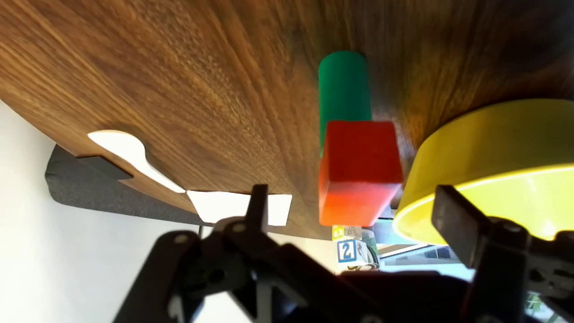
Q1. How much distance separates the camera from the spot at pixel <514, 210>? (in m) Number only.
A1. 0.326

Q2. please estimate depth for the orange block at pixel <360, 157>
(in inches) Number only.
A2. 5.7

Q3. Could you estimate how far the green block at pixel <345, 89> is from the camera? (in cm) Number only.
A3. 17.4

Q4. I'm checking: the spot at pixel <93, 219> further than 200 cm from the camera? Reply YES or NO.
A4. NO

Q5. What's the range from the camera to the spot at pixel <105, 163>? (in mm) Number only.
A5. 326

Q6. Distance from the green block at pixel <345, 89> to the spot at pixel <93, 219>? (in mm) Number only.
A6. 1674

